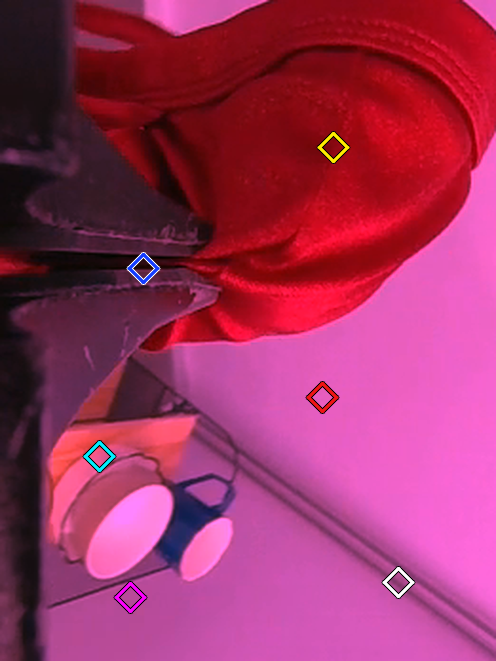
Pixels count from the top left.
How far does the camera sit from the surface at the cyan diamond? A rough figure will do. Roughly 843 mm.
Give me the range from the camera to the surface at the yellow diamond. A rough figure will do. About 127 mm from the camera.
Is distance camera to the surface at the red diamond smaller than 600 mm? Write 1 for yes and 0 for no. 0
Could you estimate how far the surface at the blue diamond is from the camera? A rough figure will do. Roughly 107 mm from the viewpoint.
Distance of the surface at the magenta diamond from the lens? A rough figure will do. Its depth is about 1027 mm.
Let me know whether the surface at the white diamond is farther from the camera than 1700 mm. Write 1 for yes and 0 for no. 0
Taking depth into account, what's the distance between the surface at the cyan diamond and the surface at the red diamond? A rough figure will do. The distance is about 318 mm.
